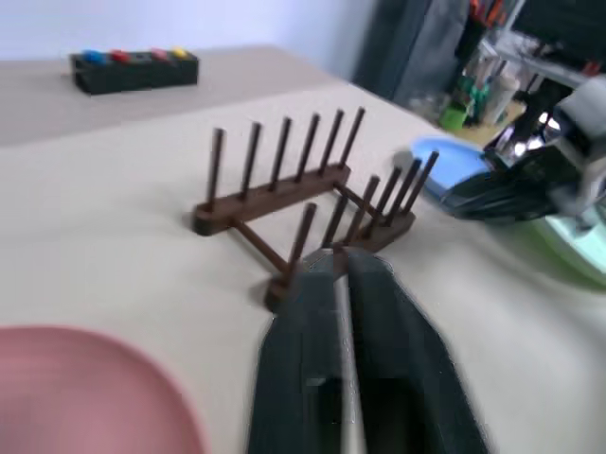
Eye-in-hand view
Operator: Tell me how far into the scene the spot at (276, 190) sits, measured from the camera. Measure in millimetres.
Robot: 399
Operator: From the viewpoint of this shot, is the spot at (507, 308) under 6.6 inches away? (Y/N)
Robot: N
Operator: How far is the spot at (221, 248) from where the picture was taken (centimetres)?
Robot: 33.7
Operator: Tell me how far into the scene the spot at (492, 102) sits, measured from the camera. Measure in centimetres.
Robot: 131.3
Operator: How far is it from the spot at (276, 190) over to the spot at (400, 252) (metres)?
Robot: 0.147
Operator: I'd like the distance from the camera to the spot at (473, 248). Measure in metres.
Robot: 0.433
